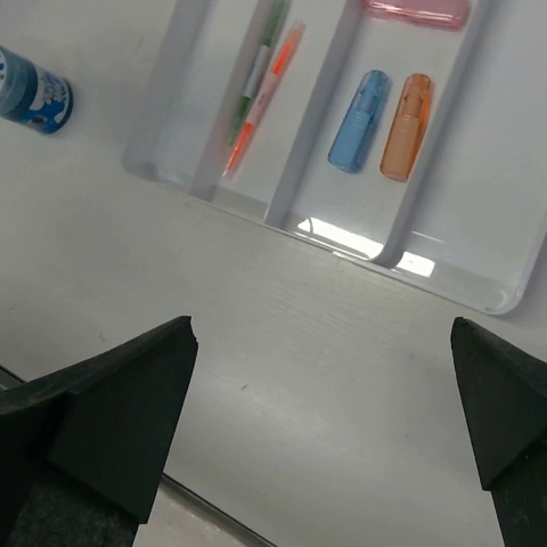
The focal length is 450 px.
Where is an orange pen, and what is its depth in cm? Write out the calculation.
Pixel: (272, 80)
Edge pixels: (226, 173), (300, 23)
Size in pixels = sqrt((300 - 226)^2 + (173 - 23)^2) = 167 px
Real size ≈ 14.9 cm
Depth = focal length * real size / size in pixels = 450 * 14.9 / 167 = 40.1 cm
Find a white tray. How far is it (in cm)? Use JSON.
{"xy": [457, 233], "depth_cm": 34.5}
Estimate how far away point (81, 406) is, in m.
0.09
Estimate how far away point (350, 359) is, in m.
0.37
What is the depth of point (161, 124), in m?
0.43
